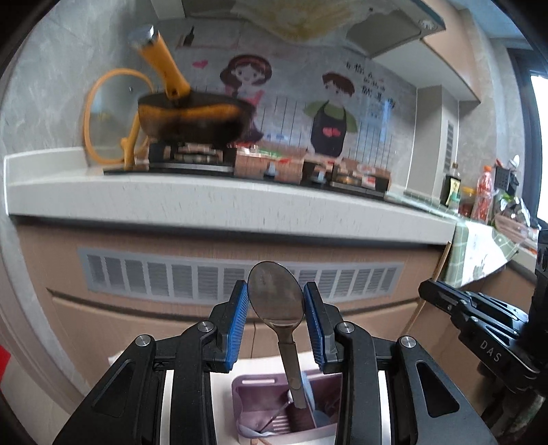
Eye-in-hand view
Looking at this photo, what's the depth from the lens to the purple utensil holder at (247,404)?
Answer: 22.9 centimeters
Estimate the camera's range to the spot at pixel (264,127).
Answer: 74.7 centimeters
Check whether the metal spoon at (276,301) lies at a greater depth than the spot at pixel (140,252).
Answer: No
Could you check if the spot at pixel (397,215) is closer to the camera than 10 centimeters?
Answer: No
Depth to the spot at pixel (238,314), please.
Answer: 9.0 centimeters
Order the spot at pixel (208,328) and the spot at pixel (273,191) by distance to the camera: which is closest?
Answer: The spot at pixel (208,328)
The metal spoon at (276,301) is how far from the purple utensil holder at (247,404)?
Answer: 24.2 centimeters
